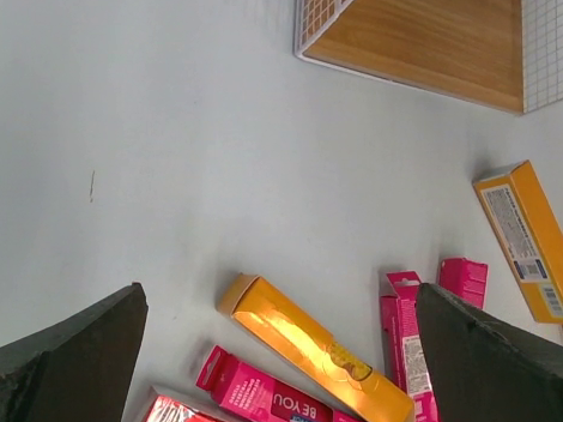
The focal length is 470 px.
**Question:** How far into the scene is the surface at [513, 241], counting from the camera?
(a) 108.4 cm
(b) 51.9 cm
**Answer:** b

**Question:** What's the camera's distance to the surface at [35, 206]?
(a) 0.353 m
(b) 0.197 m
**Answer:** a

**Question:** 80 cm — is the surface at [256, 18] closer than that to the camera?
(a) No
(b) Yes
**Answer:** b

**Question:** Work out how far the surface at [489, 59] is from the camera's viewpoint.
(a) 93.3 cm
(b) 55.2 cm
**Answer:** b

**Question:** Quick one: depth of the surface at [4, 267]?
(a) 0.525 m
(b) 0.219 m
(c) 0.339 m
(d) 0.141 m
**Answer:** c

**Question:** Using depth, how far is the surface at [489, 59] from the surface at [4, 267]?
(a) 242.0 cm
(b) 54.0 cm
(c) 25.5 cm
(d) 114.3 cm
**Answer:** b

